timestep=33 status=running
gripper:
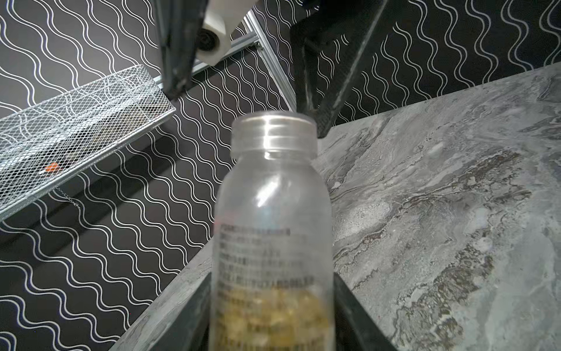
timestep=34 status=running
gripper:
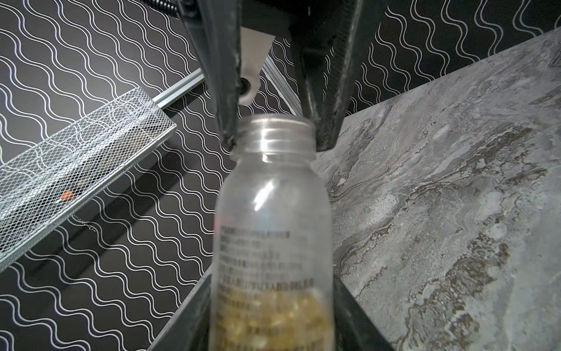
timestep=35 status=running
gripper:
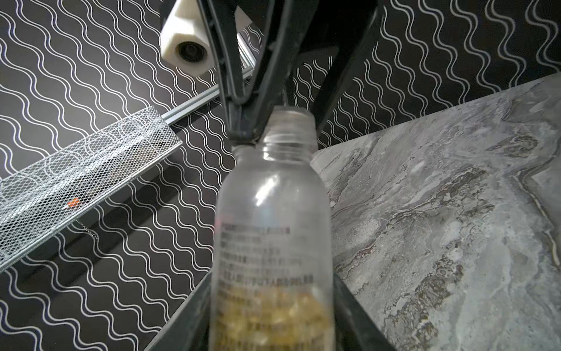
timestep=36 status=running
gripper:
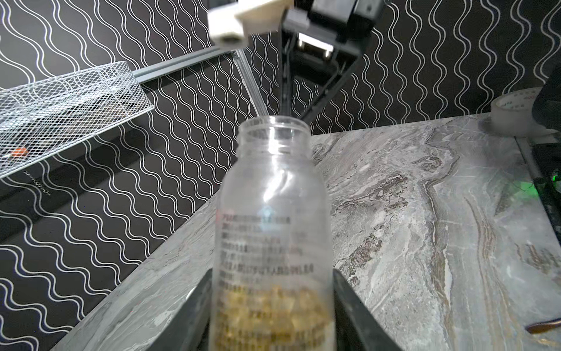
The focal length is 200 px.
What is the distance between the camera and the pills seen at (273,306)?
The pills seen at (273,306) sits about 2.4 inches away.

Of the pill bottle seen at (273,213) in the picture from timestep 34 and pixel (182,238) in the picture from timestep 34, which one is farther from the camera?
It's pixel (182,238) in the picture from timestep 34.

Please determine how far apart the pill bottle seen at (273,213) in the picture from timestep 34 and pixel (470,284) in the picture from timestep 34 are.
Estimated: 8.5 inches.

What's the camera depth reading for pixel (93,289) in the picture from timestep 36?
Close to 18.8 inches.

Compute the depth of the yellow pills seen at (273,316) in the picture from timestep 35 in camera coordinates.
Approximately 2.4 inches.

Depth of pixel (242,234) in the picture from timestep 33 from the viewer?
Roughly 2.6 inches.

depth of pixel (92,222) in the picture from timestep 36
Approximately 19.1 inches.

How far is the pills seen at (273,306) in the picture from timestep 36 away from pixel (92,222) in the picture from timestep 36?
My estimate is 24.7 inches.

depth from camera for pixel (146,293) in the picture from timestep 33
That's 19.3 inches.

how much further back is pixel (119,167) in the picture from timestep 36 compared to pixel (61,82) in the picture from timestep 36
Roughly 4.5 inches.

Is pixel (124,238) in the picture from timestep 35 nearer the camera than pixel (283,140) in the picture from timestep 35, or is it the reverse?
Pixel (283,140) in the picture from timestep 35 is closest.

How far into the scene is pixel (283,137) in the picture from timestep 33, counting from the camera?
Somewhere near 2.9 inches.

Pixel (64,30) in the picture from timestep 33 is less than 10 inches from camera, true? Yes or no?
No

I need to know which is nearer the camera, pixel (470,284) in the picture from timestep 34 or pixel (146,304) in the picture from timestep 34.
Pixel (470,284) in the picture from timestep 34, I think.

